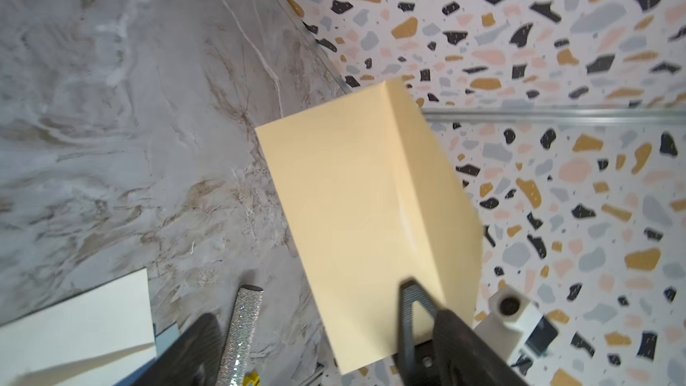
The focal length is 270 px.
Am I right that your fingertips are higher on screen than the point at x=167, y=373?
yes
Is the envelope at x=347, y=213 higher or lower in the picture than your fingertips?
higher
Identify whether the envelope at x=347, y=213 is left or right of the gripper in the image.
right
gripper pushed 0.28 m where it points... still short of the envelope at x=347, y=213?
no
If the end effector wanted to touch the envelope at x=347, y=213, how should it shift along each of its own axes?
0.016 m right, 0.037 m down and 0.116 m forward
